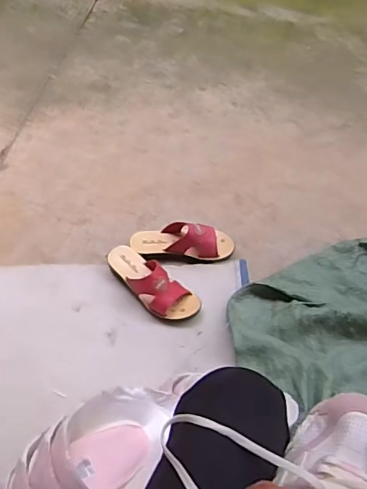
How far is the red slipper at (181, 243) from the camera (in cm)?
111.6
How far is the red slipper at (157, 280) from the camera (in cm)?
103.8
